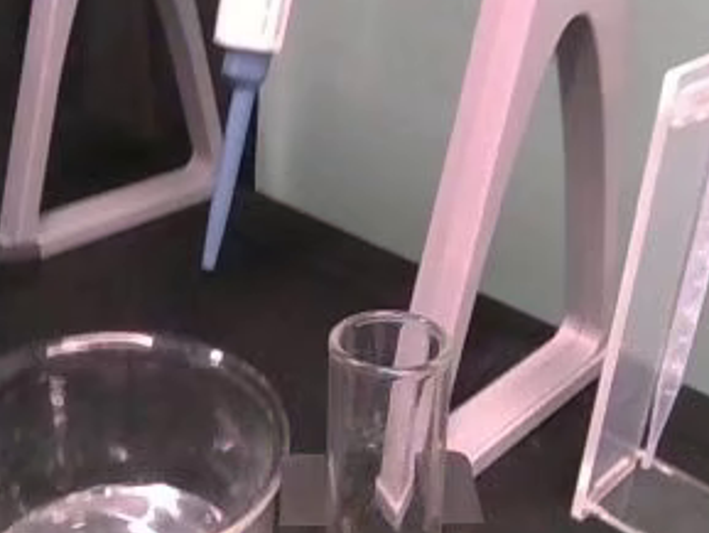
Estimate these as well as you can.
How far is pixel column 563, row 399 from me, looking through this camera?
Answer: Relative to the camera, pixel column 563, row 399 sits at a depth of 46.8 cm.
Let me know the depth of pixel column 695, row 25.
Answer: The camera is separated from pixel column 695, row 25 by 71.2 cm.
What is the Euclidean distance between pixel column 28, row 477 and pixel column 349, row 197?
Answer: From pixel column 28, row 477 to pixel column 349, row 197 it is 74.7 cm.
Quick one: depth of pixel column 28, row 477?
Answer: The distance from the camera to pixel column 28, row 477 is 28.5 cm.
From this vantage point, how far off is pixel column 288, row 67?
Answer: Relative to the camera, pixel column 288, row 67 sits at a depth of 99.5 cm.
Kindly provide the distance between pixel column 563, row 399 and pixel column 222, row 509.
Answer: distance from pixel column 563, row 399 to pixel column 222, row 509 is roughly 22.4 cm
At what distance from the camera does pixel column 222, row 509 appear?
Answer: Looking through the camera, pixel column 222, row 509 is about 29.0 cm away.
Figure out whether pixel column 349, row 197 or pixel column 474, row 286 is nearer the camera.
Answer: In the comparison between pixel column 474, row 286 and pixel column 349, row 197, the closer to the camera is pixel column 474, row 286.
